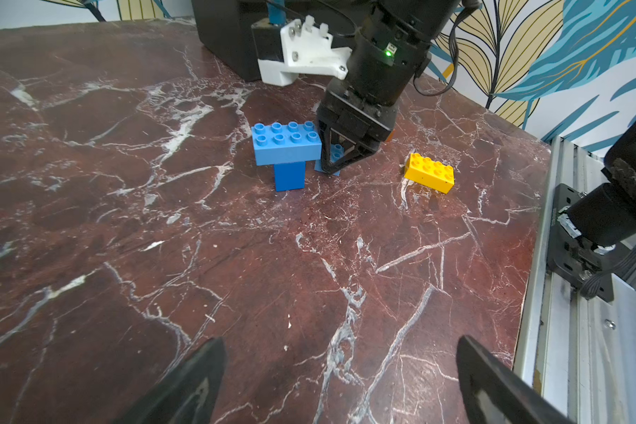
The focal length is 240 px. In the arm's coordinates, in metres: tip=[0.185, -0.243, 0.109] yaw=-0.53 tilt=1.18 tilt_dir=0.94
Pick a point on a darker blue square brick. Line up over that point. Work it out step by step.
Darker blue square brick: pixel (290, 176)
Spot straight below the gripper: (304, 380)
Gap right in the picture ≈ -0.034 m
Gap up in the picture ≈ 0.169 m
Picture right, in the arm's axes = (cos(yaw), sin(yaw)) = (cos(-0.53), sin(-0.53)) = (0.863, -0.506)
Picture up, in the arm's axes = (-sin(yaw), cos(yaw)) = (0.506, 0.863)
Move = gap right × picture right + gap up × picture up = -0.034 × (0.863, -0.506) + 0.169 × (0.506, 0.863) = (0.056, 0.163) m
New position = tip + move = (0.185, -0.243) + (0.056, 0.163) = (0.241, -0.080) m
Distance to move = √(0.056² + 0.163²) = 0.172 m
Lined up before moving (within 0.02 m)? 0.172 ≥ 0.02, so no
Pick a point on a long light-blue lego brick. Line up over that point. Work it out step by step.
Long light-blue lego brick: pixel (286, 145)
Spot straight below the gripper: (304, 380)
Gap right in the picture ≈ -0.041 m
Gap up in the picture ≈ 0.166 m
Picture right, in the arm's axes = (cos(yaw), sin(yaw)) = (cos(-0.53), sin(-0.53)) = (0.863, -0.506)
Picture up, in the arm's axes = (-sin(yaw), cos(yaw)) = (0.506, 0.863)
Move = gap right × picture right + gap up × picture up = -0.041 × (0.863, -0.506) + 0.166 × (0.506, 0.863) = (0.049, 0.164) m
New position = tip + move = (0.185, -0.243) + (0.049, 0.164) = (0.234, -0.079) m
Distance to move = √(0.049² + 0.164²) = 0.171 m
Lined up before moving (within 0.02 m)? 0.171 ≥ 0.02, so no
